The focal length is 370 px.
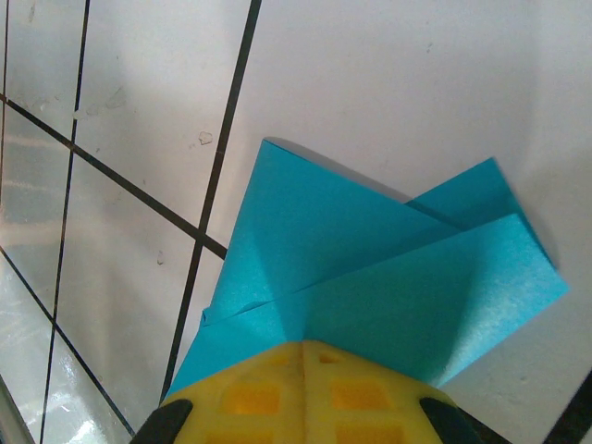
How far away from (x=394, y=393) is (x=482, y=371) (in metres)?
0.019

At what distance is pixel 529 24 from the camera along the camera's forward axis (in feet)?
0.201

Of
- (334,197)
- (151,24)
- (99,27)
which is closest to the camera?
(334,197)

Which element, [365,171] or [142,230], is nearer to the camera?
[365,171]

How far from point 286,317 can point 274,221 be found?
0.080 feet

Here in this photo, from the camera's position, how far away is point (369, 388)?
7.0 cm

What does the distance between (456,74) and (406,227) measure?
0.100 feet

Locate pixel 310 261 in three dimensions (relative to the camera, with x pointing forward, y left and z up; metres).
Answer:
(0.087, -0.003, -0.008)

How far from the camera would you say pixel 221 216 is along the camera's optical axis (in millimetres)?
111

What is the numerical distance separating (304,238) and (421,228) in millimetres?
28

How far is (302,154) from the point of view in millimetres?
92

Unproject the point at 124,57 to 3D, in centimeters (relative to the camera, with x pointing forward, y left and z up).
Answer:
(13.8, 6.5, 6.4)

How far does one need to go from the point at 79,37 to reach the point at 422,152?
6.37 inches

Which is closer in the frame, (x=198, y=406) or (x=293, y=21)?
(x=198, y=406)

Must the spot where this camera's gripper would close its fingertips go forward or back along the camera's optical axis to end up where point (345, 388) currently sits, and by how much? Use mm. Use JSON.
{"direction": "back", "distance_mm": 23}

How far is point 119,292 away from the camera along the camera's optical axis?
15.3 centimetres

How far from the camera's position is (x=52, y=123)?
0.183 m

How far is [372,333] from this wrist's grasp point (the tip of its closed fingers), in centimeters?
2.4

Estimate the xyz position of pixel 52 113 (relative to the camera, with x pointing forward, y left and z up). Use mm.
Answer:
(182, 122, 57)

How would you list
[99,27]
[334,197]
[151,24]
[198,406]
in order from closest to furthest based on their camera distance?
[198,406], [334,197], [151,24], [99,27]

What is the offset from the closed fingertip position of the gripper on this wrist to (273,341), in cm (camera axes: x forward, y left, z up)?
(0.2, 0.8, 0.4)

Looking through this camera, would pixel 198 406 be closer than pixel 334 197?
Yes

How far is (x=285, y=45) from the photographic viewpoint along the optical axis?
9.2 centimetres

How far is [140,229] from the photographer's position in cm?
14.0

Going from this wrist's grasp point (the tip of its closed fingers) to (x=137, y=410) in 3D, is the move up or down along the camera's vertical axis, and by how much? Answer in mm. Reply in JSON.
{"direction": "down", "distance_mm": 43}

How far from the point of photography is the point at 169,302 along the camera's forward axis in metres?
0.131
